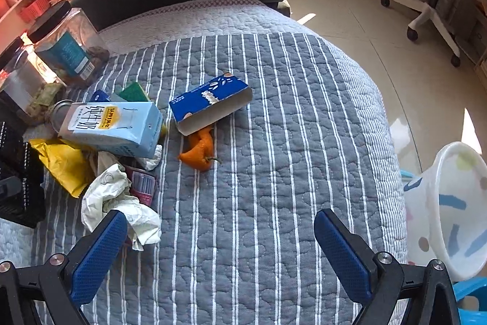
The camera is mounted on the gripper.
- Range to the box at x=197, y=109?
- I'd estimate 24.3cm.
